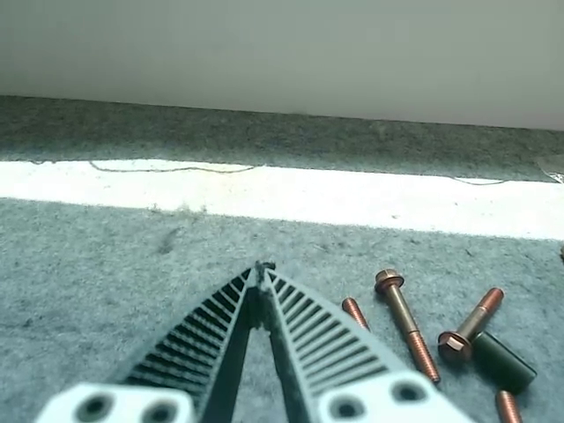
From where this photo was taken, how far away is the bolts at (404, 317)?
9.9 in.

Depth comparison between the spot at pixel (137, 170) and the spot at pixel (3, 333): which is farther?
The spot at pixel (137, 170).

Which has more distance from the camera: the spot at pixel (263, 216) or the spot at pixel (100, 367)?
The spot at pixel (263, 216).

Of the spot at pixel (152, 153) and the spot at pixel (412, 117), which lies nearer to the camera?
The spot at pixel (152, 153).

